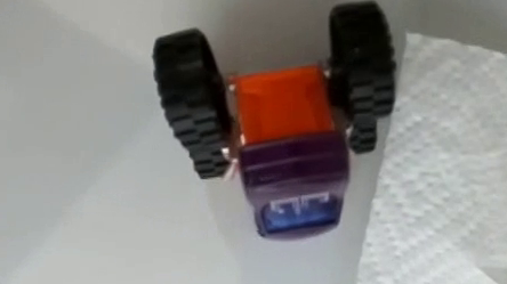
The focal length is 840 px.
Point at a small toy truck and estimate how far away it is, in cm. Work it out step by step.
Position in the image: (274, 122)
Edge pixels: (182, 144), (391, 109)
Span in the image = sqrt((391 - 182)**2 + (144 - 109)**2) = 212 px
Physical span ~ 4.9 cm
Depth = focal length * physical span / span in the image = 840 * 4.9 / 212 = 19.4 cm
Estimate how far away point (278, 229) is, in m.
0.21
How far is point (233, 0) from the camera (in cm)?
24.0
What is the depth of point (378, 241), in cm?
24.5
